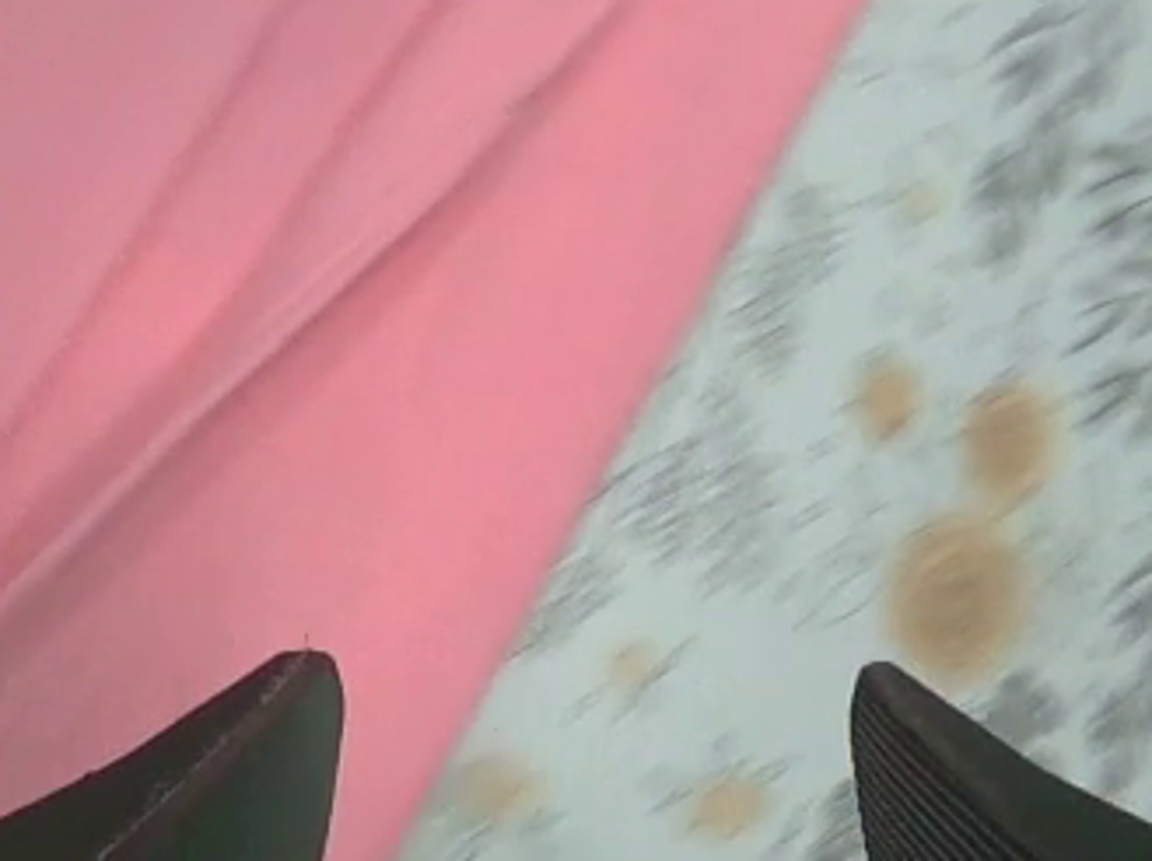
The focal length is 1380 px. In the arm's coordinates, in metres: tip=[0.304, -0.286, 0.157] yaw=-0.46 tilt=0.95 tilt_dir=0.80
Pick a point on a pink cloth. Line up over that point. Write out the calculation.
Pink cloth: at (138, 159)
Where the gripper would land: (318, 610)
Error right in the image ~ -0.036 m
Error up in the image ~ 0.087 m
Image right, in the arm's axes = (cos(yaw), sin(yaw)) = (cos(-0.46), sin(-0.46)) = (0.896, -0.444)
Image up, in the arm's axes = (-sin(yaw), cos(yaw)) = (0.444, 0.896)
Move = error right * image right + error up * image up = -0.036 * (0.896, -0.444) + 0.087 * (0.444, 0.896) = (0.006, 0.094) m
New position = tip + move = (0.304, -0.286) + (0.006, 0.094) = (0.310, -0.192) m
Distance to move = sqrt(0.006**2 + 0.094**2) = 0.094 m
Already lined up (within 0.02 m)? 0.094 >= 0.02, so no
